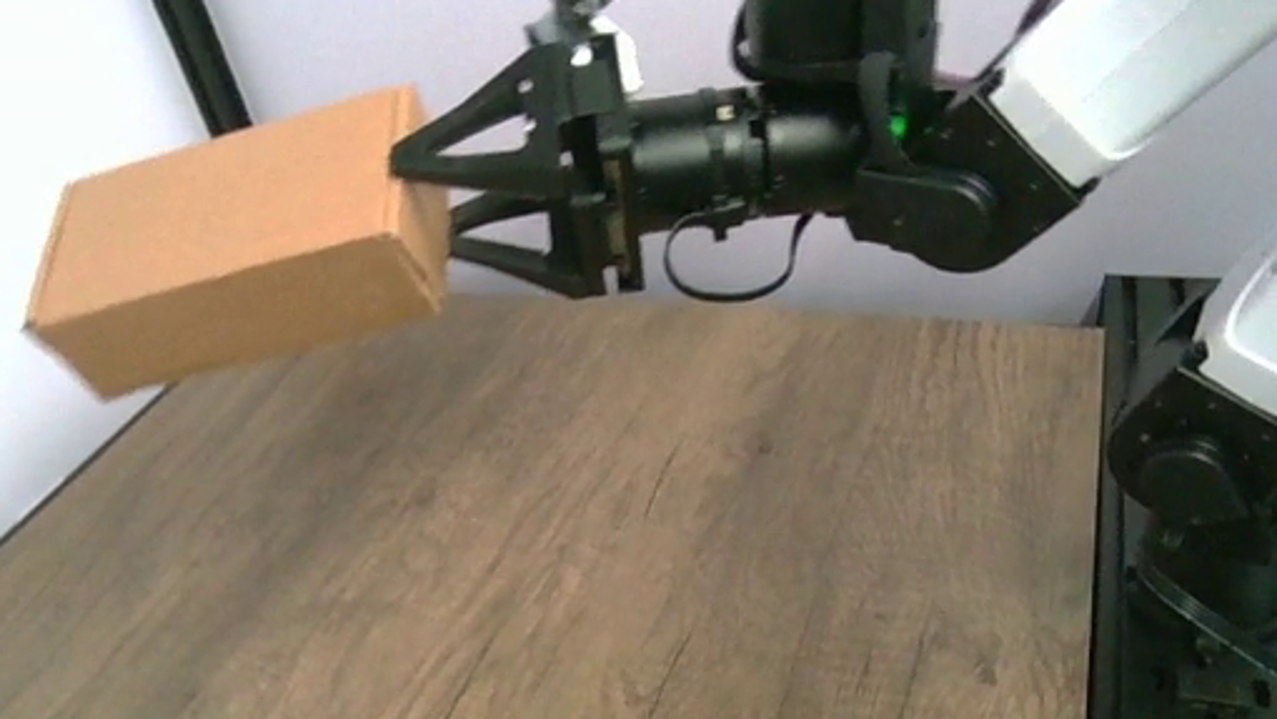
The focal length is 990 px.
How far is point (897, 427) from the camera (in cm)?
62.3
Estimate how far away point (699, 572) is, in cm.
55.9
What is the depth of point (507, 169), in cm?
39.1
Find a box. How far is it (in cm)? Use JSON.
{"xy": [264, 241], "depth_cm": 41.2}
